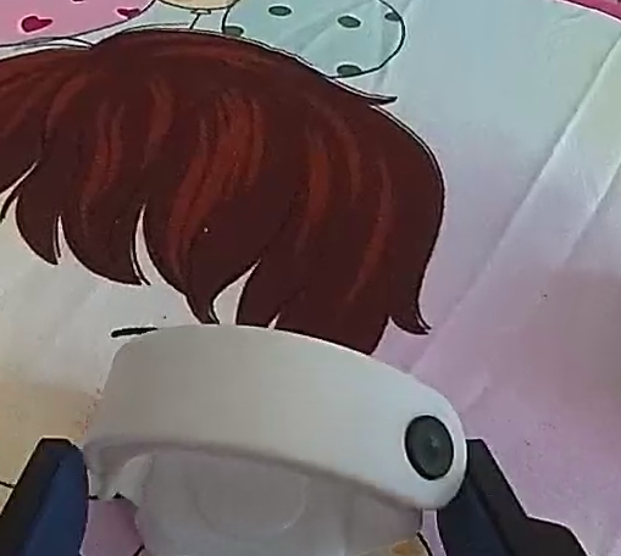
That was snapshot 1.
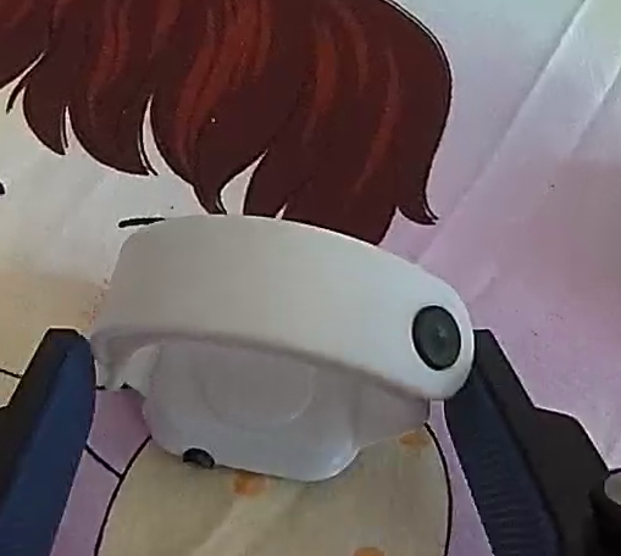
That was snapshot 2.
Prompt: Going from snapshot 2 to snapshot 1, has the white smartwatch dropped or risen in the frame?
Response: Dropped

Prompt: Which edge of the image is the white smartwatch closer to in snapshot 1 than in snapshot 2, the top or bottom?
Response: Bottom

